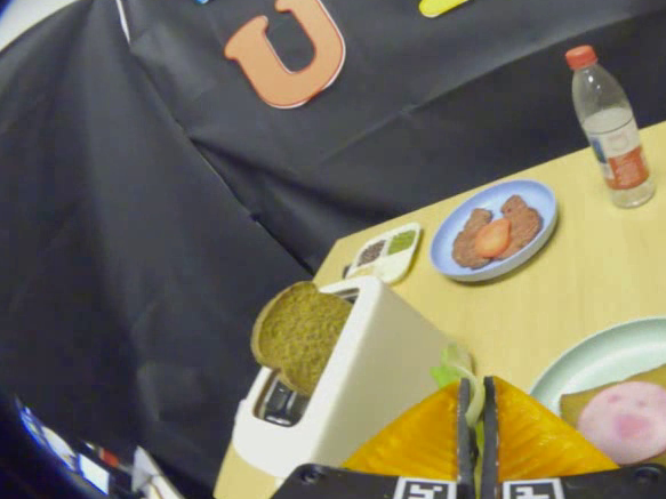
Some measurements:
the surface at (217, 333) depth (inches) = 38.1
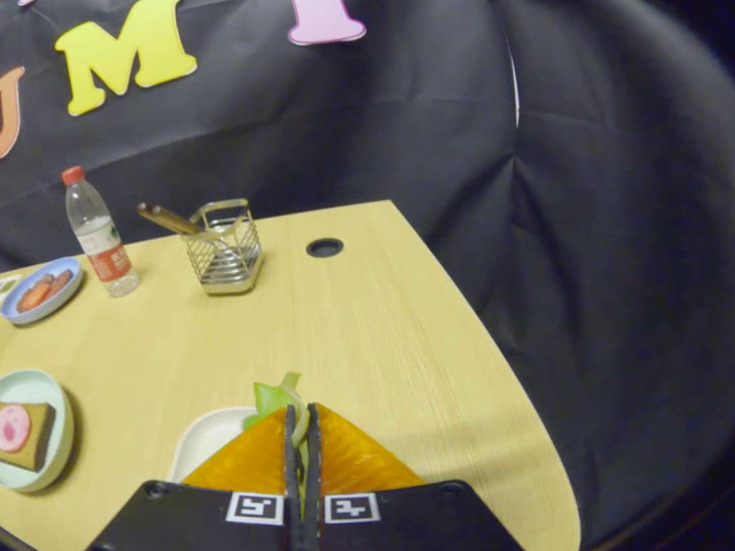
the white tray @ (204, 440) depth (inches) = 8.2
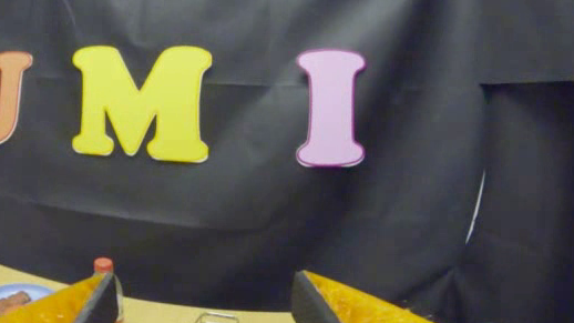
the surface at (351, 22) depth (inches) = 32.1
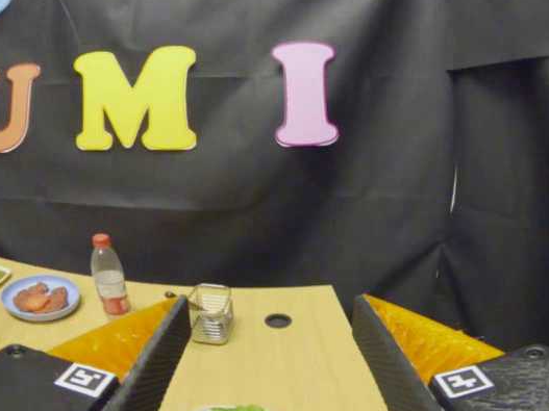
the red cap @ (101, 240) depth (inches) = 22.7
